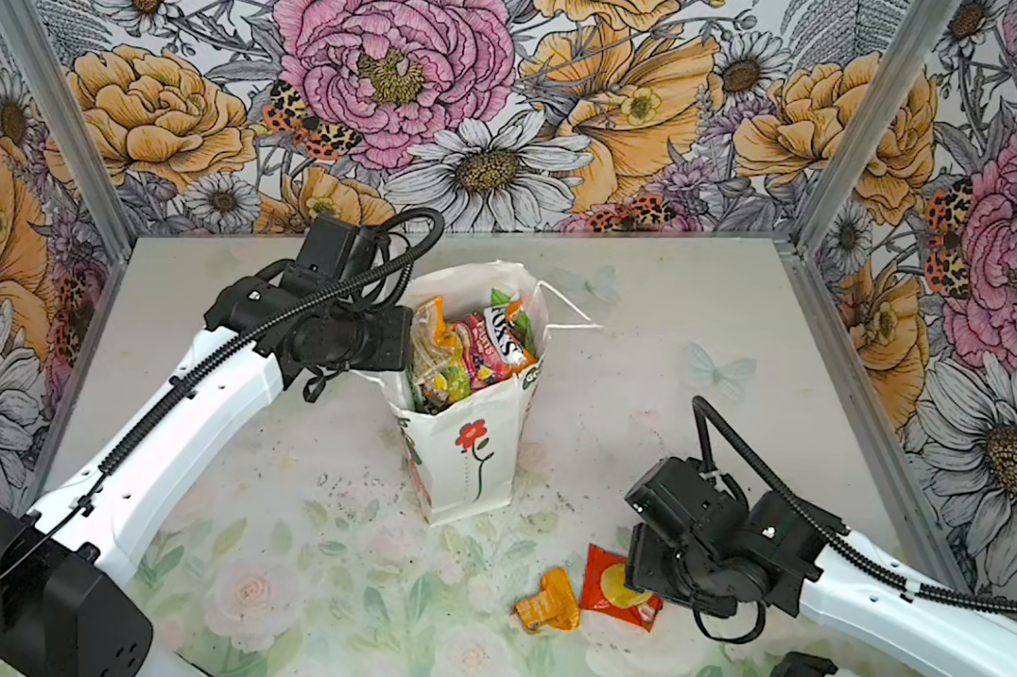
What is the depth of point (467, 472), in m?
0.813
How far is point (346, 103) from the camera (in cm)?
106.3
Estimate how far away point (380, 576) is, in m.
0.869
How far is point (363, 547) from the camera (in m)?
0.893
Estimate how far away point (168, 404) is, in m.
0.488
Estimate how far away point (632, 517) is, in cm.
92.4
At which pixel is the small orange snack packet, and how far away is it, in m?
(557, 606), 0.837 m
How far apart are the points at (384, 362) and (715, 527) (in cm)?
33.2
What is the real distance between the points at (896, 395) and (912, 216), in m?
0.261
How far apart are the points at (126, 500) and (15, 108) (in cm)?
74.1
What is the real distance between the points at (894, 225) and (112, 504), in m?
1.096
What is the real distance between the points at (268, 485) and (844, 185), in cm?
101.0
